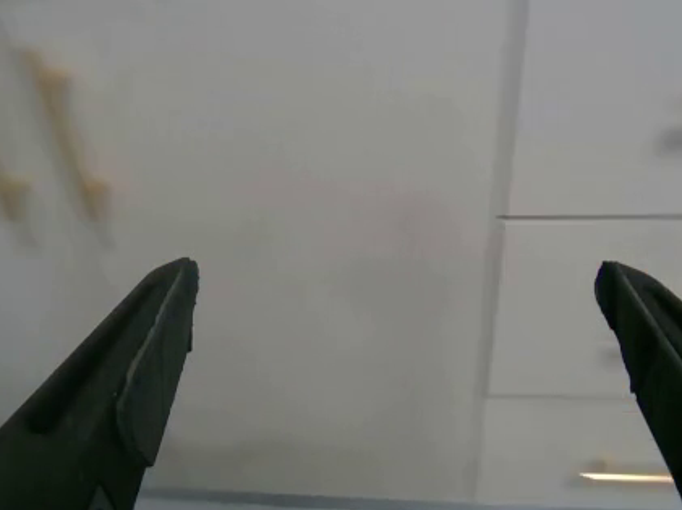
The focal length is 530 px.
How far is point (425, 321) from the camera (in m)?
0.526
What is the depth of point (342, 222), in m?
0.465
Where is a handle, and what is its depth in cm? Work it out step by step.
Position in the image: (51, 80)
Opposite edges: (45, 60), (101, 215)
Span in the image = √((101 - 45)² + (215 - 60)²) = 165 px
True span ≈ 13.4 cm
Depth = focal length × true span / span in the image = 530 × 13.4 / 165 = 43.0 cm
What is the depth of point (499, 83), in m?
0.382
